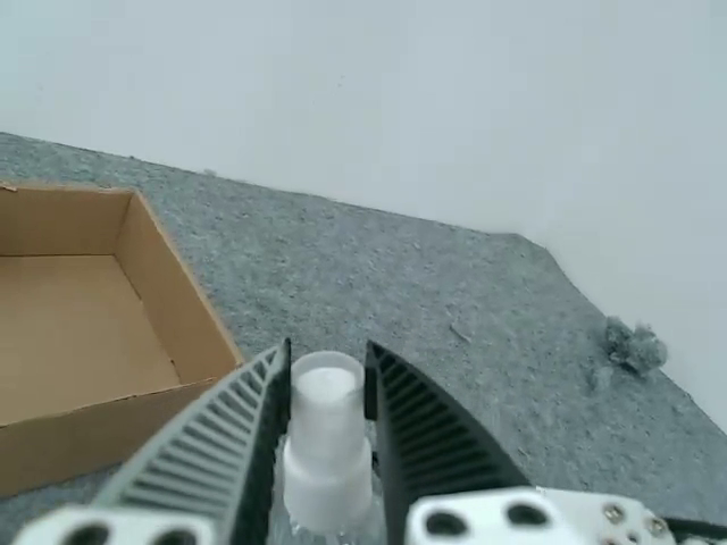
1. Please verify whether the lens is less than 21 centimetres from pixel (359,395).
yes
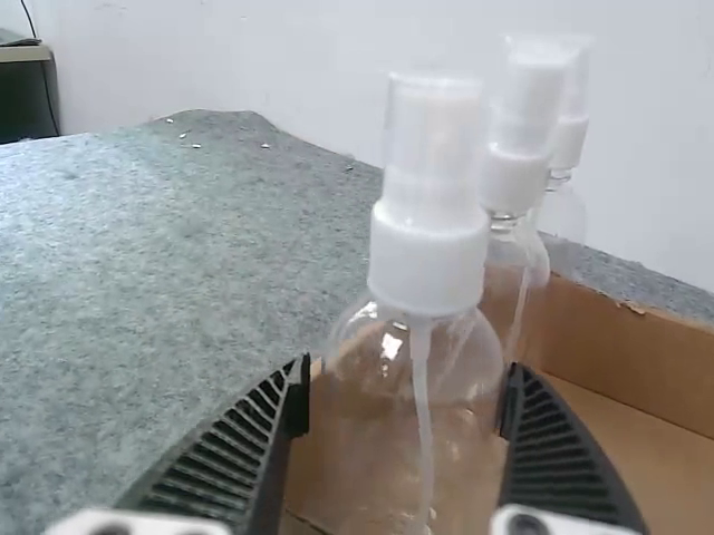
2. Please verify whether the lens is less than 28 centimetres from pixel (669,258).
no
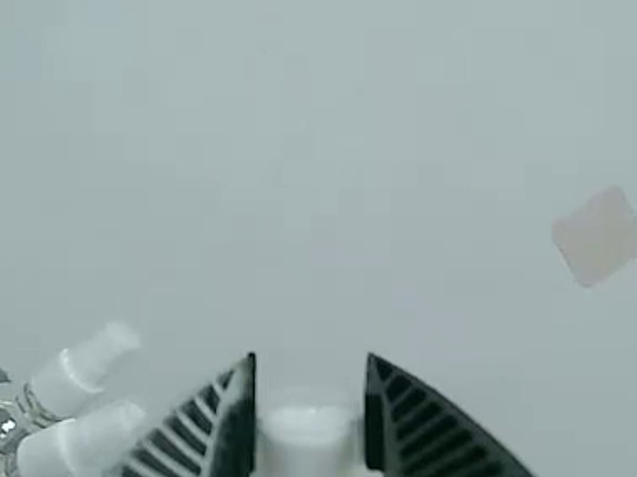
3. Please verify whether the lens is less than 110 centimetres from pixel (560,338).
yes
